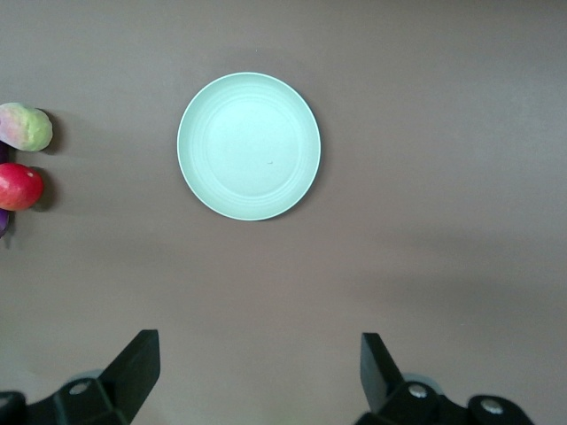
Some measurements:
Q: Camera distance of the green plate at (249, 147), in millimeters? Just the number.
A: 549
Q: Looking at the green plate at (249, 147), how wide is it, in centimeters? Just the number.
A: 22.7
